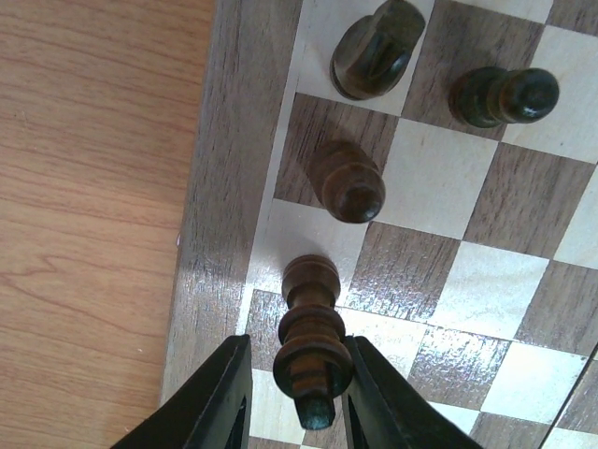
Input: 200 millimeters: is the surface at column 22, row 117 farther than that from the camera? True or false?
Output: False.
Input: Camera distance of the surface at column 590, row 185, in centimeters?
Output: 10.7
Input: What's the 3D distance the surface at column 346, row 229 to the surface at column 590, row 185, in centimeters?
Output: 7.3
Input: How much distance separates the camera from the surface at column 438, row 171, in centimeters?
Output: 10.6
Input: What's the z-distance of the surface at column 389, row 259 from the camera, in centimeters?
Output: 11.5
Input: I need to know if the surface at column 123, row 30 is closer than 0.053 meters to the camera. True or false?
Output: False.
